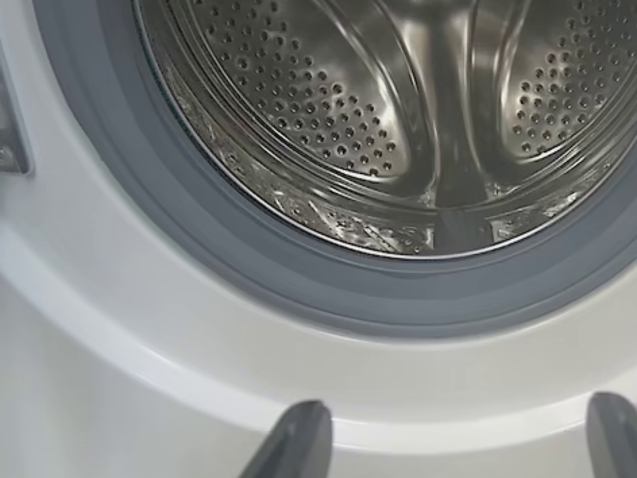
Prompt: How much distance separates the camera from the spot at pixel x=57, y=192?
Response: 35.9 cm

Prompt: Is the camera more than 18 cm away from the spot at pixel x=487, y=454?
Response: Yes

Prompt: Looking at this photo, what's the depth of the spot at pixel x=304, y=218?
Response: 39.9 cm

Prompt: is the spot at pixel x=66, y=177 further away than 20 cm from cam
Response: Yes

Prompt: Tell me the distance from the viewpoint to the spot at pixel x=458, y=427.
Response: 40.2 cm

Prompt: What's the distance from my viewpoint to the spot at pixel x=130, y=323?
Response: 39.3 cm

